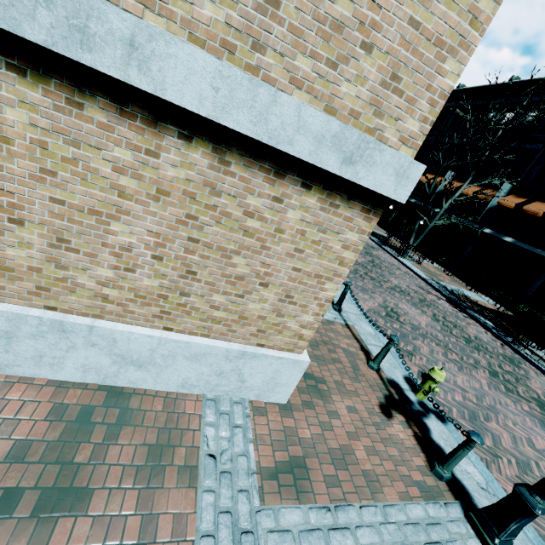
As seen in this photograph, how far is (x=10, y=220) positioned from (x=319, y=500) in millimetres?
4136

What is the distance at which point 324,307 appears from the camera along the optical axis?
3408mm

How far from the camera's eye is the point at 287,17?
2.01m

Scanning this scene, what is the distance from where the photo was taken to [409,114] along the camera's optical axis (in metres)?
2.49

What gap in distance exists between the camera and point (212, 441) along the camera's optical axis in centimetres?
313

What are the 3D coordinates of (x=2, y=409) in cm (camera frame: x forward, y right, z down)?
(268, -265, 134)

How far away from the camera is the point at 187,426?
320cm

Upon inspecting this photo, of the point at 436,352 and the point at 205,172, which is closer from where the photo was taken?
the point at 205,172

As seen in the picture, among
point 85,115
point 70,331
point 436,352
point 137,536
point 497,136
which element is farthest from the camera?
point 497,136

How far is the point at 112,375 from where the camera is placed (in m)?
3.21

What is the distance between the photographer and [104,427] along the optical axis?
9.37 ft

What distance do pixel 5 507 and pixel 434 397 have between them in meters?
6.74

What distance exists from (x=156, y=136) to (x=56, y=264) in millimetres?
1546

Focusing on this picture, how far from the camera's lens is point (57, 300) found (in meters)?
2.75

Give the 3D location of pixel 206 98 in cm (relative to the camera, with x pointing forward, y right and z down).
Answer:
(208, -50, -133)

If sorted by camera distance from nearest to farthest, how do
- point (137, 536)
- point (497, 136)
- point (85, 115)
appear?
point (85, 115) → point (137, 536) → point (497, 136)

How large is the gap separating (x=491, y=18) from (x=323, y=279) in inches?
105

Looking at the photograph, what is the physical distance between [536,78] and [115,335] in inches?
1101

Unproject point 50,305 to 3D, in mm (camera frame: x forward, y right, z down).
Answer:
(2766, -2251, 333)

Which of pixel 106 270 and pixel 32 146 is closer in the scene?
pixel 32 146

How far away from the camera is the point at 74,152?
2.18 metres

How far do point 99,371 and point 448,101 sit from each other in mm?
33689
